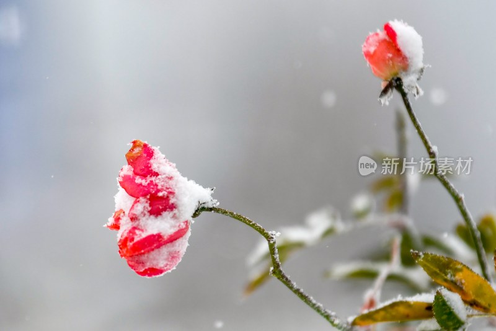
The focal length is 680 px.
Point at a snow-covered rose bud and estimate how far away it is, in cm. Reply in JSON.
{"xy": [154, 211], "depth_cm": 21.7}
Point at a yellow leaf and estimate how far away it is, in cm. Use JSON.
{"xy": [396, 313], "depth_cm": 22.3}
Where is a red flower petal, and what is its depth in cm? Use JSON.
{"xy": [147, 241], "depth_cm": 21.3}
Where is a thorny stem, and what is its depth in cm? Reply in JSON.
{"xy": [446, 181], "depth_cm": 23.5}
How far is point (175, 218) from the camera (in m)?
0.219
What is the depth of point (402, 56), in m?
0.240
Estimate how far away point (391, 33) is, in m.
0.242
